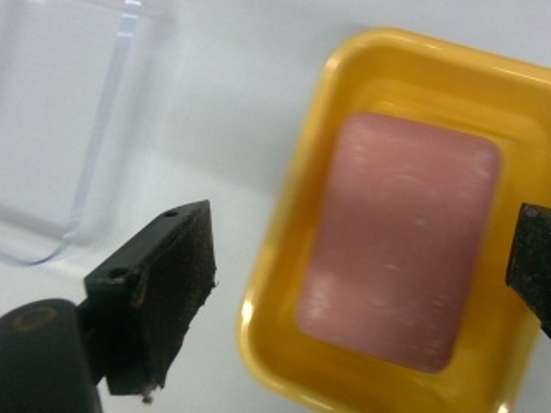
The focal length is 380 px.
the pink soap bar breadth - 4.9 centimetres
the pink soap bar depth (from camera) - 11.5 centimetres
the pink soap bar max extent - 7.3 centimetres
